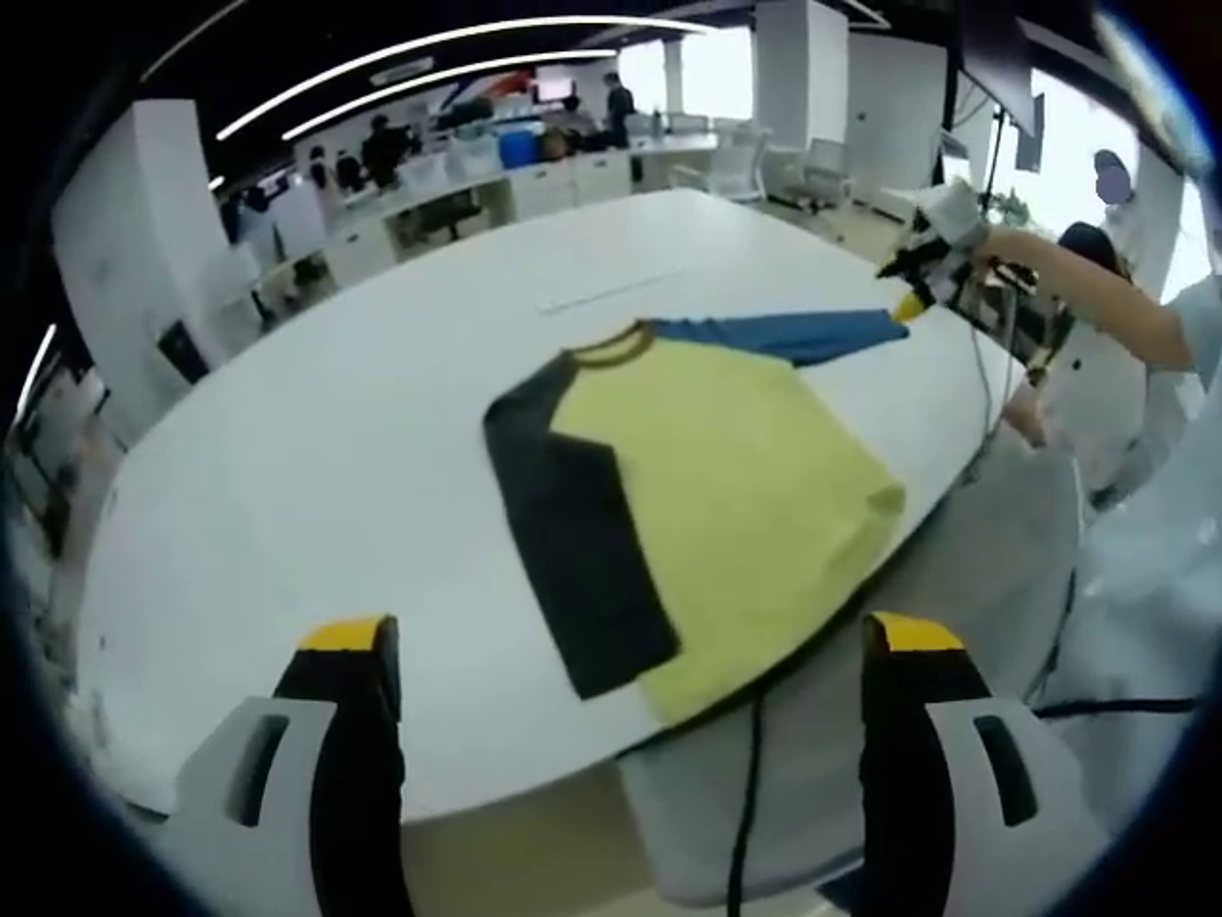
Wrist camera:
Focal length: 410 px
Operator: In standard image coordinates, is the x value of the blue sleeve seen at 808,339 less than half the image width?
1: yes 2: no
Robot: 2
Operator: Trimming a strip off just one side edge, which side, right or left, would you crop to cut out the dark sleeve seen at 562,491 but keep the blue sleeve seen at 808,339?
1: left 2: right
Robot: 1
